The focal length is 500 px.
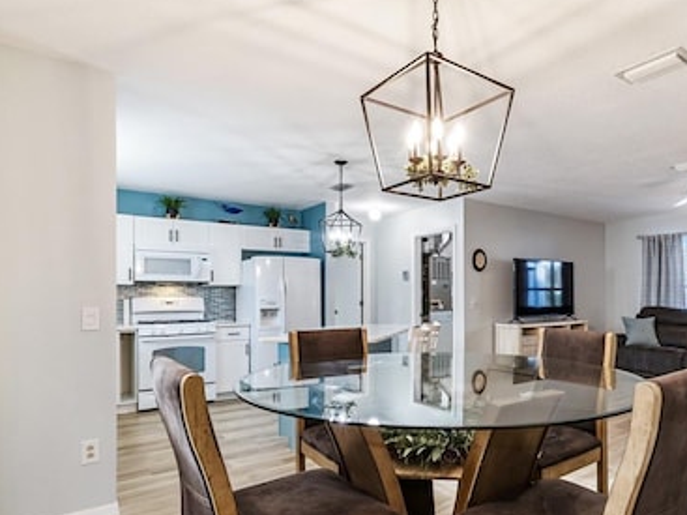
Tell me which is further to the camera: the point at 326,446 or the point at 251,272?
the point at 251,272

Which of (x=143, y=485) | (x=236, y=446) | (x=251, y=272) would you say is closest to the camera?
(x=143, y=485)

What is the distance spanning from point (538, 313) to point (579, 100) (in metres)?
3.95

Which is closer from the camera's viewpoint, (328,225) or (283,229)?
(328,225)

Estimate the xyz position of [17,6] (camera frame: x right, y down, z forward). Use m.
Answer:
(-1.28, -1.01, 2.42)

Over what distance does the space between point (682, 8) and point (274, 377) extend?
2313mm

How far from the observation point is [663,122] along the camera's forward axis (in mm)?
3113

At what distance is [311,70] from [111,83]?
1.07 m

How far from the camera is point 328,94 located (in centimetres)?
310

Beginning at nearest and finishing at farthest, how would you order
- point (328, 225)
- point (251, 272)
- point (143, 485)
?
point (143, 485) → point (328, 225) → point (251, 272)

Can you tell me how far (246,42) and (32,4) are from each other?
810 millimetres

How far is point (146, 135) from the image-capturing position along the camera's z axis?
4128 mm

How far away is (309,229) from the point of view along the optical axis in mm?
7046

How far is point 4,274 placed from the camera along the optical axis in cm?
272

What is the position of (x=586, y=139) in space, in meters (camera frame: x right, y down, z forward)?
(1.85, -0.90, 3.56)

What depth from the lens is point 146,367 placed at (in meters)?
5.52

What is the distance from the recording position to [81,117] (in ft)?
9.61

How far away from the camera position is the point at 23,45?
9.10 ft

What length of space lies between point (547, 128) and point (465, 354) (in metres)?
1.77

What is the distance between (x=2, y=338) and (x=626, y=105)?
11.8 feet

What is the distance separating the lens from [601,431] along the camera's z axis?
6.11ft

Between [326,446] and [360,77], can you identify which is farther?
[360,77]

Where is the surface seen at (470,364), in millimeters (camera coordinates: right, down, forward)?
(662, 550, 2443)
